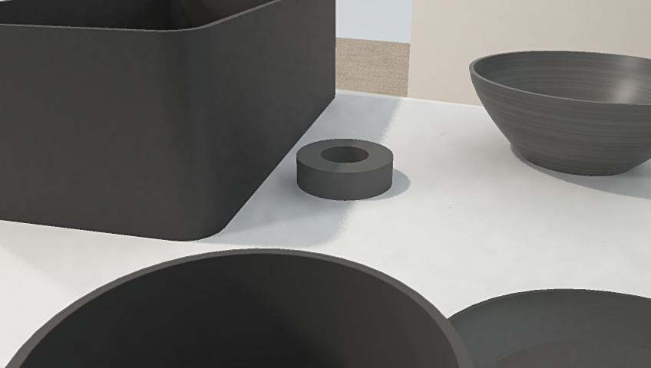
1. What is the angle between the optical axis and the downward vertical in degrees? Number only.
67
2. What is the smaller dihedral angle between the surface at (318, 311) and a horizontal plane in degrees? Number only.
88
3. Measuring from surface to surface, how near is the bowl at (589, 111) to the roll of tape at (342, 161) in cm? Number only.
7.6
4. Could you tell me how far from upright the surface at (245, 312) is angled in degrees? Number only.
2
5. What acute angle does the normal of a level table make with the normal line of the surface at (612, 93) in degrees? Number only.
54
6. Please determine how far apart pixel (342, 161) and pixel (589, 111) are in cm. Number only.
15.9
